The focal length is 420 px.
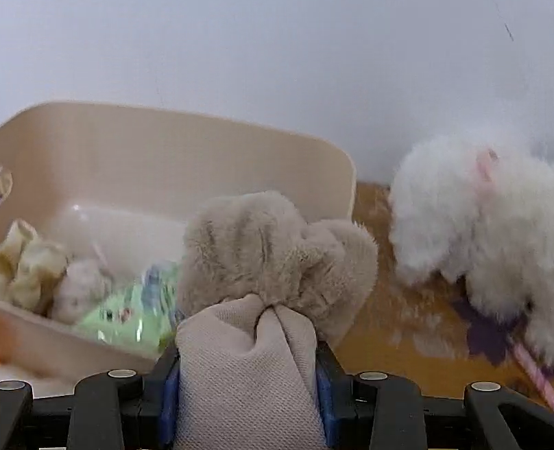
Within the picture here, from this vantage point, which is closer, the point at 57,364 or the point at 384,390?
the point at 384,390

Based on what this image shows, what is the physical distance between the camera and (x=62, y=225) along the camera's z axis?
356mm

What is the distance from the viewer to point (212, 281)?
0.414ft

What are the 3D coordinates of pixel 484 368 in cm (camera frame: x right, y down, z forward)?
(15.3, 10.4, 28.3)

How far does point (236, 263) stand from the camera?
0.125 m

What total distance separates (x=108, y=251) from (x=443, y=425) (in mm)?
317

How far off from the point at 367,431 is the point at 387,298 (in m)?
0.238

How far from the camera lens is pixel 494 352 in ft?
0.954

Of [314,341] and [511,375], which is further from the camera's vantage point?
[511,375]

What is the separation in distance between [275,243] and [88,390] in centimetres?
6.5

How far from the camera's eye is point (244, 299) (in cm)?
12.3

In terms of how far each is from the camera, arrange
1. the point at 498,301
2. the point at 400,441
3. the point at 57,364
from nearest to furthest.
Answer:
1. the point at 400,441
2. the point at 57,364
3. the point at 498,301

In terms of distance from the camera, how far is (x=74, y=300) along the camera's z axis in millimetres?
264

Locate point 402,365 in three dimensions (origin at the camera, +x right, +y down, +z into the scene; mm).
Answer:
(88, 97, 285)

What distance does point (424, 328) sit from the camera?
0.306m

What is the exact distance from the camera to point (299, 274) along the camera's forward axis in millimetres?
123

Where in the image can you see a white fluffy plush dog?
(528,235)

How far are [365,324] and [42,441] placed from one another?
25.6 cm
